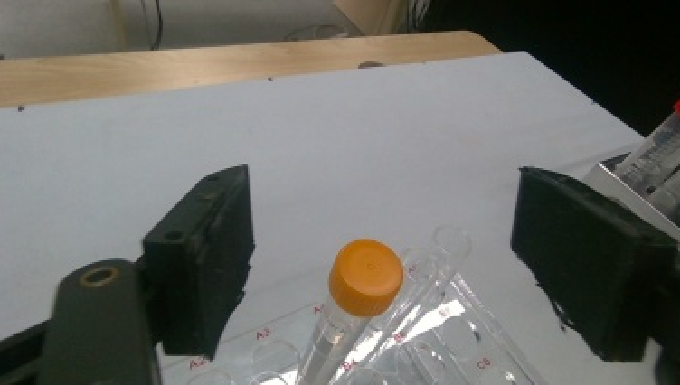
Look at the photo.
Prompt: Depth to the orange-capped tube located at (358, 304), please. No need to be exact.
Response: 11 cm or so.

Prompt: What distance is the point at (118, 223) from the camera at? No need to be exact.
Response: I'd estimate 25 cm.

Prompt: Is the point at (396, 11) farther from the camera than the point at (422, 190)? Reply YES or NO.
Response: YES

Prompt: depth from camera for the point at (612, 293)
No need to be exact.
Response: The point at (612, 293) sits about 7 cm away.

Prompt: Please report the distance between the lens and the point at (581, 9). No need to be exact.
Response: It's 100 cm away.

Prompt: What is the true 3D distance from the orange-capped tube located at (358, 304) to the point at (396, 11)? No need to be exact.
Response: The distance is about 188 cm.

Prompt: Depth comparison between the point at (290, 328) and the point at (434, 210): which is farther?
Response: The point at (434, 210) is farther.

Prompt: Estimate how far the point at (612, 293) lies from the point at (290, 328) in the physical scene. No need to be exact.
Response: Best guess: 18 cm.

